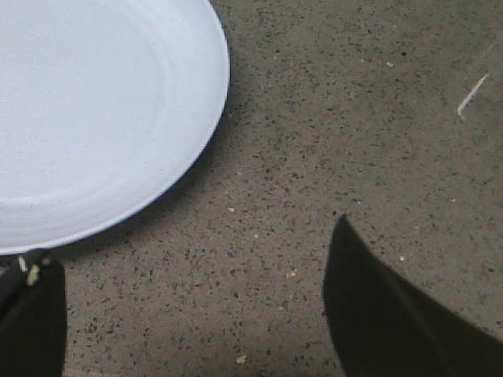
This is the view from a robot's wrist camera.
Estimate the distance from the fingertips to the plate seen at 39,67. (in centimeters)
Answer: about 23.2cm
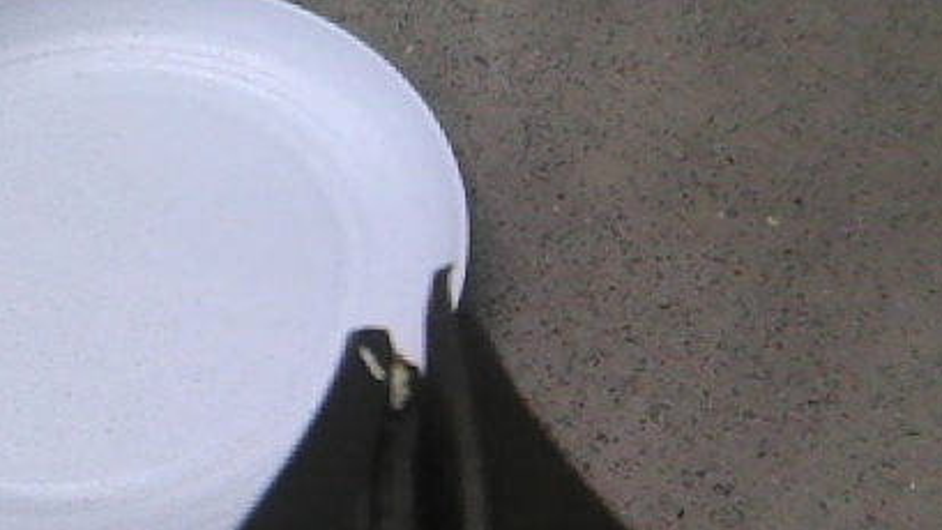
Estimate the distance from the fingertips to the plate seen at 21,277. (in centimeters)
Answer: about 26.4cm
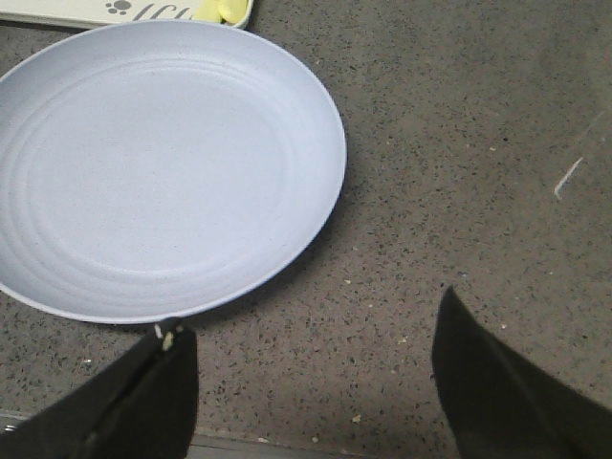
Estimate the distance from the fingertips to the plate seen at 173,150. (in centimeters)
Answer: about 23.2cm
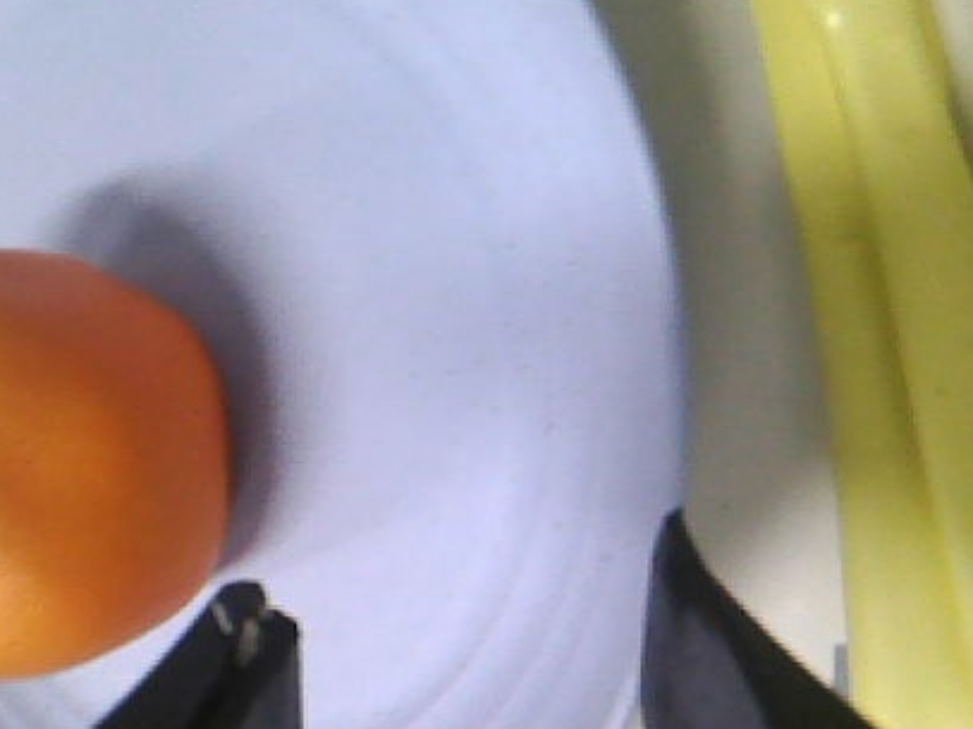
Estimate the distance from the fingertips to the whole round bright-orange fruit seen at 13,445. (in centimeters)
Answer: about 8.7cm
